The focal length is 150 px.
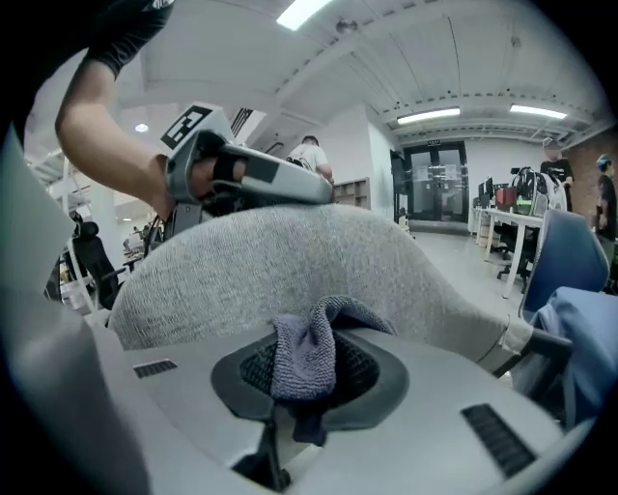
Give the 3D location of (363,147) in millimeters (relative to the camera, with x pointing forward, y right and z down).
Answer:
(2395, 977, -1955)

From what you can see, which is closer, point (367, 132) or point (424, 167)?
point (367, 132)

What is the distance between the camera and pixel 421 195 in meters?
3.905

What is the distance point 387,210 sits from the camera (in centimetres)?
298.2

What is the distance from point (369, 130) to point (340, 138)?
2.112ft

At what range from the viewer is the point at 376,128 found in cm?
241.5

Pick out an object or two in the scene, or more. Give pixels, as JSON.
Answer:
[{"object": "cloth", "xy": [307, 353]}]

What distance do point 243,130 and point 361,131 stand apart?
110.25 inches

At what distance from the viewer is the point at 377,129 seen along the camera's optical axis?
244.6 centimetres

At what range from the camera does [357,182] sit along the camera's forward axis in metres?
2.581

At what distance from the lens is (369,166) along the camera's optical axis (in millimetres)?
2436

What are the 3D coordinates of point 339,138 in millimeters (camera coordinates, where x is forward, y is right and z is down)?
(2666, 573, -2360)

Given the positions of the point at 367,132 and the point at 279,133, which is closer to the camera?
the point at 367,132

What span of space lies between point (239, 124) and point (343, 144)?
129.47 inches

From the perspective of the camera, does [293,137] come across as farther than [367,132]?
Yes

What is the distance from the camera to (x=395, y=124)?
9.118ft

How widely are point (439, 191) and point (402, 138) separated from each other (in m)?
1.965

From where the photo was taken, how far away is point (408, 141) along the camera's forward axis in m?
3.253
